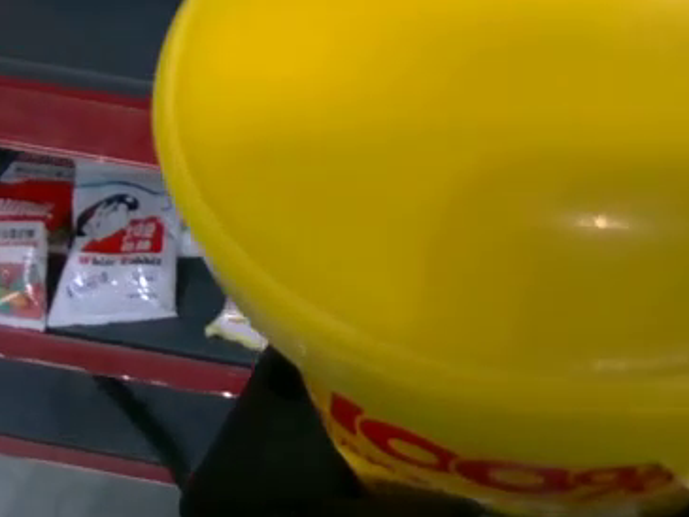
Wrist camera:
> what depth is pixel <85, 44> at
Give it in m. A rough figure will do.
Roughly 0.38 meters from the viewpoint.
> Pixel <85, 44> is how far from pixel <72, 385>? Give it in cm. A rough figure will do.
91 centimeters
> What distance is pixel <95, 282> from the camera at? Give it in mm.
760 millimeters from the camera.
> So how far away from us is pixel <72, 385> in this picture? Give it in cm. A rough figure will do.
Somewhere near 117 centimeters.
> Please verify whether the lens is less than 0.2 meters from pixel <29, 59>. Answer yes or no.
no
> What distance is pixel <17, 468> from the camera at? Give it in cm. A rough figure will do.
Pixel <17, 468> sits about 120 centimeters away.
